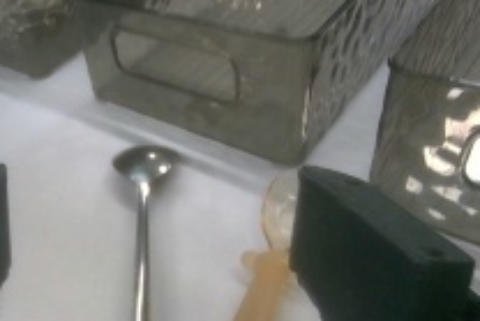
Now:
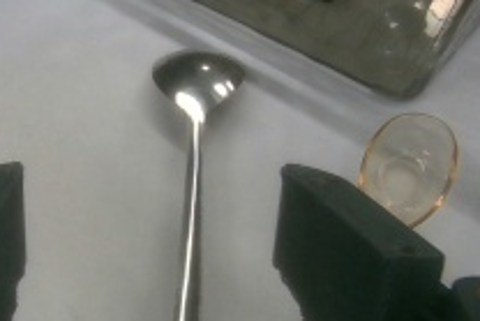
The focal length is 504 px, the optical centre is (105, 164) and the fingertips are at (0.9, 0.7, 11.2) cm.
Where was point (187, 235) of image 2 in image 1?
[139, 268]
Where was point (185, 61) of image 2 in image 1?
[137, 152]
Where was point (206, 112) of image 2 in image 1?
[150, 182]
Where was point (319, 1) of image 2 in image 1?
[223, 104]
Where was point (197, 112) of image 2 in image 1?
[143, 182]
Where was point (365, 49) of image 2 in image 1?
[261, 134]
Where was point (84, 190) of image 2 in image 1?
[63, 245]
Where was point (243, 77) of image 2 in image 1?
[178, 160]
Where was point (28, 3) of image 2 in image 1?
[19, 123]
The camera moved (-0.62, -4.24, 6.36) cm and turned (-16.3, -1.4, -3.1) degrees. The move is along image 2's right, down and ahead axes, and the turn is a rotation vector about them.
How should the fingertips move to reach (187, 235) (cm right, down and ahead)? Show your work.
Match in image 1: (139, 268)
Lens distortion: small
Corrected for the turn = (139, 268) rotated by (16.3, 1.4, 3.1) degrees = (149, 125)
Shift in y = 125 - 235 = -110 px
Pixels from centre = 125 - 164 = -39 px
Depth = (focal length × move down - pixels from centre × move ahead) / shift = (504 × (-4.24) - (-39) × 6.36) / (-110) = (-2136.96 - (-248.04)) / (-110) = -1888.92 / (-110) = 17.2 cm
Right of the camera = (x - centre x) × depth / focal length = (187 - 105) × 17.2 / 504 = 2.8 cm
Down from the camera = (y - centre y) × depth / focal length = (235 - 164) × 17.2 / 504 = 2.4 cm
Offset = (right, down, depth) - fingertips = (2.8, 2.4, 17.2) - (0.9, 0.7, 11.2) = (1.9, 1.7, 6.0) cm
Between the fingers? no
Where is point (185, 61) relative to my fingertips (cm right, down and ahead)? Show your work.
Match in image 1: (137, 152)
Lens distortion: small
Corrected for the turn = (137, 152) rotated by (16.3, 1.4, 3.1) degrees = (156, 6)
Shift in y = 6 - 61 = -55 px
Pixels from centre = 6 - 164 = -158 px
Depth = (focal length × move down - pixels from centre × move ahead) / shift = (504 × (-4.24) - (-158) × 6.36) / (-55) = (-2136.96 - (-1004.88)) / (-55) = -1132.08 / (-55) = 20.6 cm
Right of the camera = (x - centre x) × depth / focal length = (185 - 105) × 20.6 / 504 = 3.3 cm
Down from the camera = (y - centre y) × depth / focal length = (61 - 164) × 20.6 / 504 = -4.2 cm
Offset = (right, down, depth) - fingertips = (3.3, -4.2, 20.6) - (0.9, 0.7, 11.2) = (2.4, -4.9, 9.4) cm
Between the fingers? no
